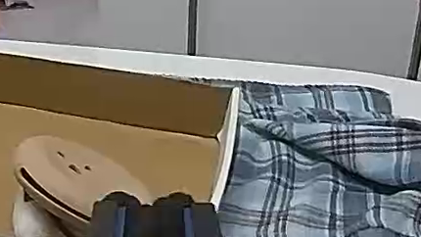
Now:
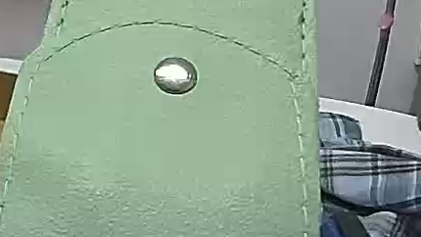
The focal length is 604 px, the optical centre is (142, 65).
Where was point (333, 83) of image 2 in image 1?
[375, 58]
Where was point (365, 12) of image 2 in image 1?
out of view
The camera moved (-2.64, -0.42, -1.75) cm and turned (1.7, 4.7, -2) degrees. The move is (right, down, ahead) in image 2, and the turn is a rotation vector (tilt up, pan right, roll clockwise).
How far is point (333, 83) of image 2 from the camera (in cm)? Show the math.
In image 1: (375, 58)
Lens distortion: too large to triangulate
Estimated depth ≈ 152.0 cm
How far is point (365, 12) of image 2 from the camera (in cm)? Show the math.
In image 1: out of view, so can't triangulate
Estimated depth ≈ 144.8 cm
